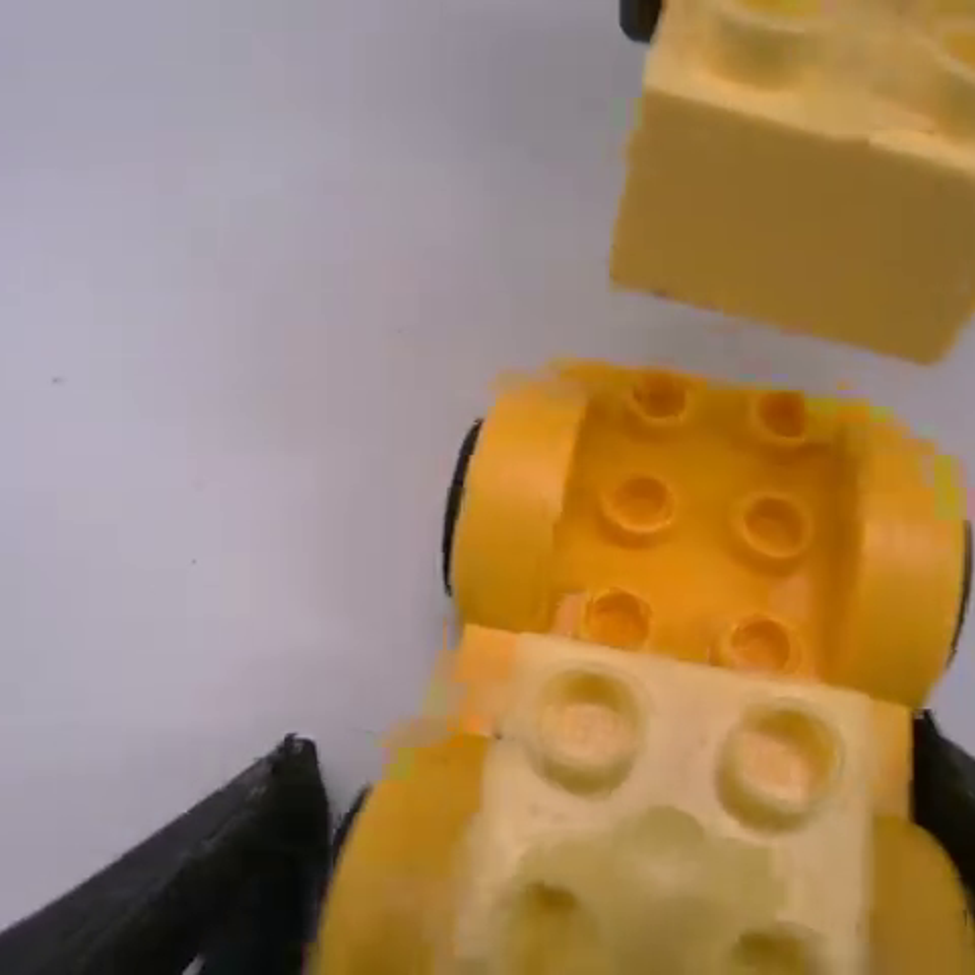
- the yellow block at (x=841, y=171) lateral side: right
